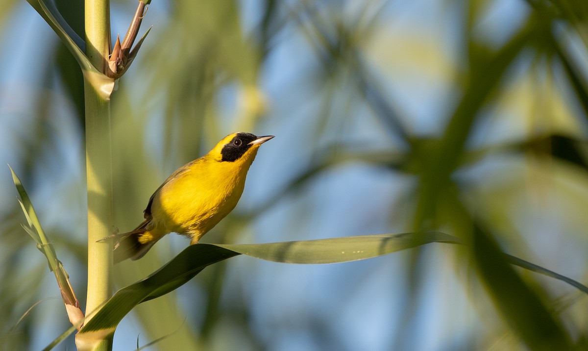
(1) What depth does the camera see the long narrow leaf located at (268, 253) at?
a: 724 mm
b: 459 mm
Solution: b
